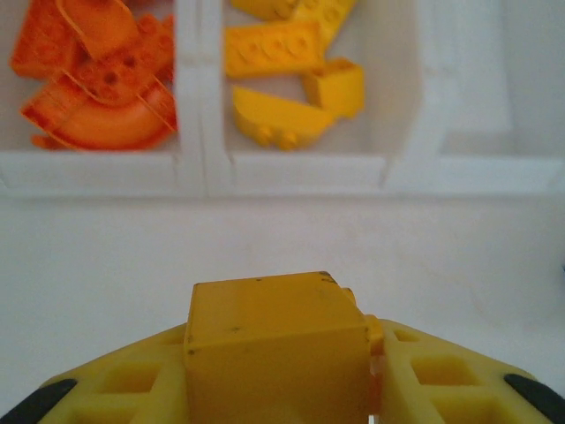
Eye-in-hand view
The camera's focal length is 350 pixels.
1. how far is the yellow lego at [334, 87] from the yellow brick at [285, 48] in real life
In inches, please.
~1.7 inches.
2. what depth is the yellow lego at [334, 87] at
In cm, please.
~22.2 centimetres.
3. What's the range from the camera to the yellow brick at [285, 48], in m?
~0.228 metres.
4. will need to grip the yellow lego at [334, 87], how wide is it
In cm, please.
~3.9 centimetres.
